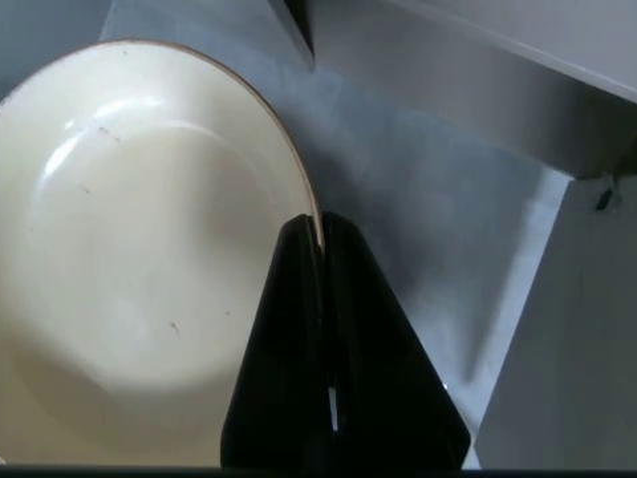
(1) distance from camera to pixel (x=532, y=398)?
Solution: About 51.7 cm.
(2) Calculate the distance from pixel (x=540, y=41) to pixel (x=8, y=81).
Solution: Somewhere around 75.0 cm.
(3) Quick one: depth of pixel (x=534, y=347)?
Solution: Roughly 55.1 cm from the viewpoint.
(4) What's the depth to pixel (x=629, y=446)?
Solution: Roughly 34.8 cm.
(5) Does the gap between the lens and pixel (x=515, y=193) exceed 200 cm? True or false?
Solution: false
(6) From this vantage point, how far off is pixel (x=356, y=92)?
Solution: Pixel (x=356, y=92) sits about 73.0 cm away.
